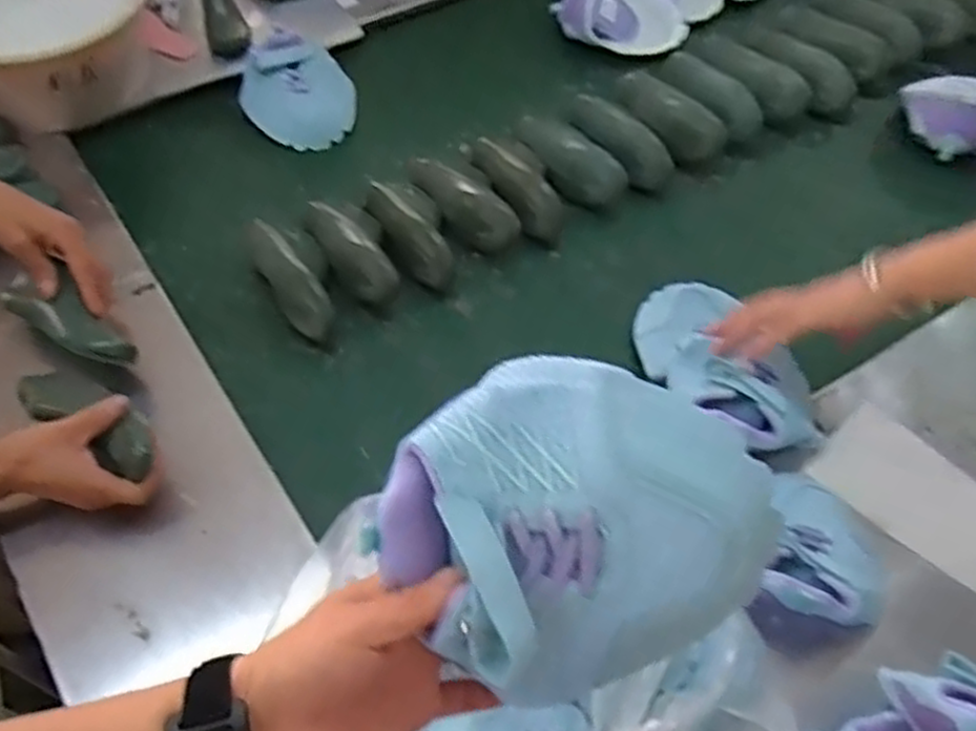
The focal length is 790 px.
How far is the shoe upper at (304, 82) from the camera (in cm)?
100.9
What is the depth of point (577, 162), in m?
0.920
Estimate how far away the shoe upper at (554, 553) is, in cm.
33.8
